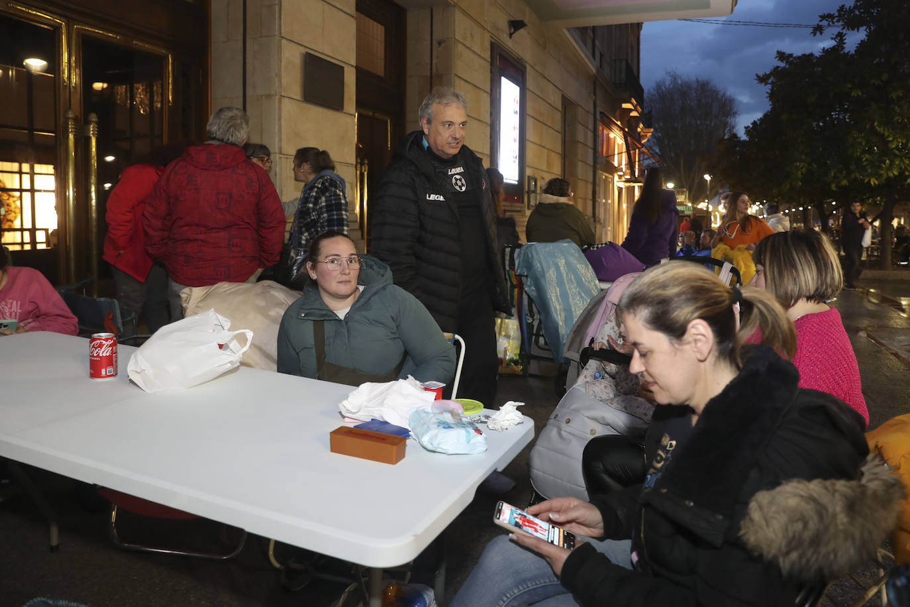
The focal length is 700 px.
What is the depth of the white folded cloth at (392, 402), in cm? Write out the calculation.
Endpoints: (339, 412), (435, 398)
True size ~ 30.9 cm
Size in pixels = sqrt((435 - 339)**2 + (412 - 398)**2) = 97 px
Distance from the camera = focal length * true size / size in pixels = 700 * 30.9 / 97 = 223.0 cm
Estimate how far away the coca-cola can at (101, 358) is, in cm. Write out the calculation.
Endpoints: (103, 332), (103, 379)
True size ~ 18.3 cm
Size in pixels = 379 - 332 = 47 px
Distance from the camera = focal length * true size / size in pixels = 700 * 18.3 / 47 = 272.6 cm
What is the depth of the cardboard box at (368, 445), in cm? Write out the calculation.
Endpoints: (329, 438), (405, 452)
True size ~ 21.1 cm
Size in pixels = sqrt((405 - 329)**2 + (452 - 438)**2) = 77 px
Distance from the camera = focal length * true size / size in pixels = 700 * 21.1 / 77 = 191.8 cm
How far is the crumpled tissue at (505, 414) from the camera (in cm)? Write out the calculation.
Endpoints: (487, 419), (524, 404)
True size ~ 12.9 cm
Size in pixels = sqrt((524 - 487)**2 + (419 - 404)**2) = 40 px
Distance from the camera = focal length * true size / size in pixels = 700 * 12.9 / 40 = 225.8 cm
